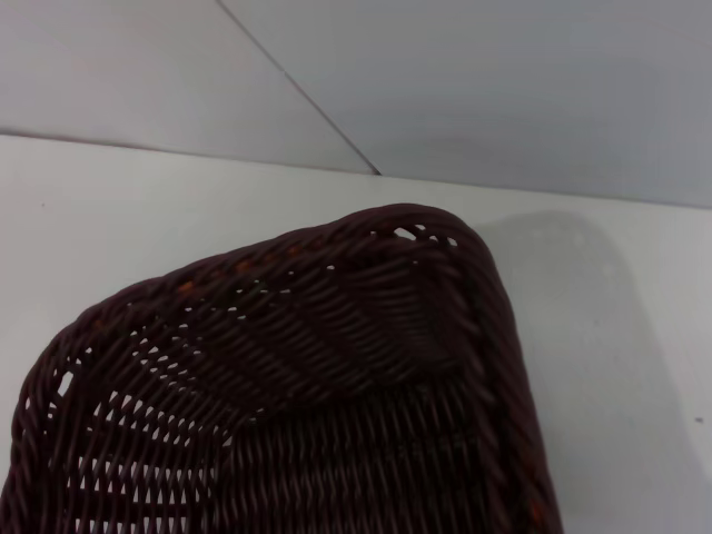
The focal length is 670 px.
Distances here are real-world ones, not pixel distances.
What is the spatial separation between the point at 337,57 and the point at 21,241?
1.074 feet

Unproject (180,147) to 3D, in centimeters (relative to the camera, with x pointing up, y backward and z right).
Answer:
(7.5, -41.8, -11.3)

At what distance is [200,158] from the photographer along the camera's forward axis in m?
0.427

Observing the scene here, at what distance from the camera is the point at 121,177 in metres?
0.453

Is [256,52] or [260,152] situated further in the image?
[260,152]

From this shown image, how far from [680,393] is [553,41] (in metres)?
0.152

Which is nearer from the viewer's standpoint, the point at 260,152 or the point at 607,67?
the point at 607,67

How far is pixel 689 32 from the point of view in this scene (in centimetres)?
18.4

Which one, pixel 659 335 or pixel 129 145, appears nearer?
pixel 659 335

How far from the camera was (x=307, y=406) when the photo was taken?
0.328m

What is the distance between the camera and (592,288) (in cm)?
30.0

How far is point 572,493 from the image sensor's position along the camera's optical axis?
0.274m

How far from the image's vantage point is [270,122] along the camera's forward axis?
33.5cm

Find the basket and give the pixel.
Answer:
(335, 356)

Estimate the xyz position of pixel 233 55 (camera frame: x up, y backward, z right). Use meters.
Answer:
(0.087, -0.276, -0.053)

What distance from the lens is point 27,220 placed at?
1.584ft

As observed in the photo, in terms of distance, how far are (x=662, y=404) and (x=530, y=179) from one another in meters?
0.112

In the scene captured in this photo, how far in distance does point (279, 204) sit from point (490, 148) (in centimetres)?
14.1
